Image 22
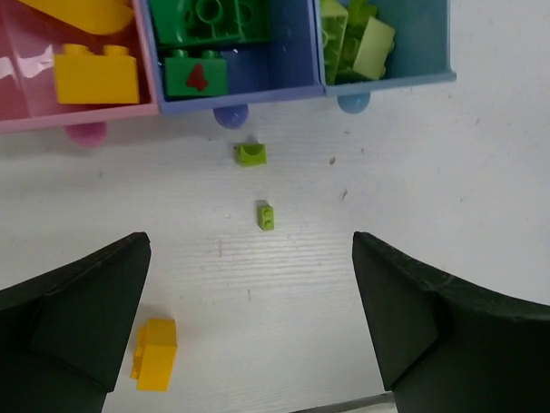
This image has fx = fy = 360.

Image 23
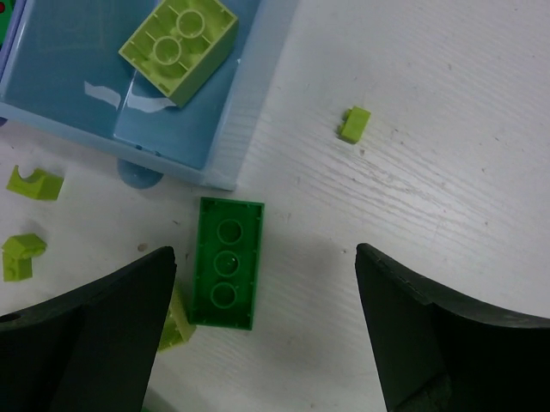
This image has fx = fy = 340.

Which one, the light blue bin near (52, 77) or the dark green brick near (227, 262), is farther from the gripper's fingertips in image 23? light blue bin
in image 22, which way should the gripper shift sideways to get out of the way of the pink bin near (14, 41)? right
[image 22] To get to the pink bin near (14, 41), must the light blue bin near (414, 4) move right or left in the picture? left
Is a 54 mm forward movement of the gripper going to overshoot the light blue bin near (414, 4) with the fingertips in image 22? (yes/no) No.
